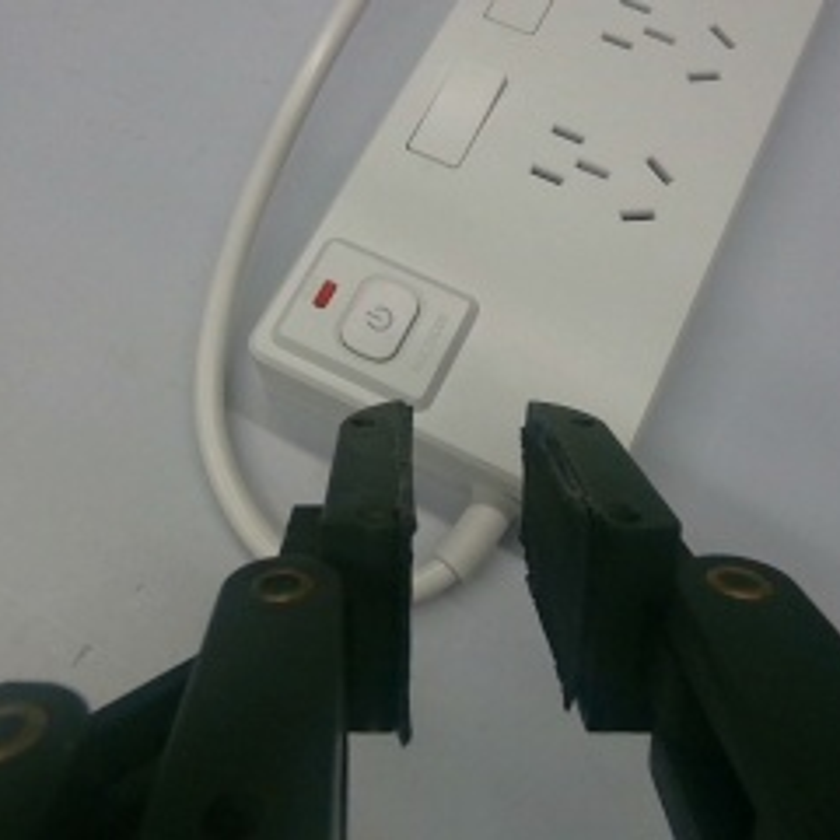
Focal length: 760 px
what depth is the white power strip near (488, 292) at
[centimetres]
16.9
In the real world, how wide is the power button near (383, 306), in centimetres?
1.3
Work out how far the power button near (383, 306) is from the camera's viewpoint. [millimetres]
166
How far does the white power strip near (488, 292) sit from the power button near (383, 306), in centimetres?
2.4
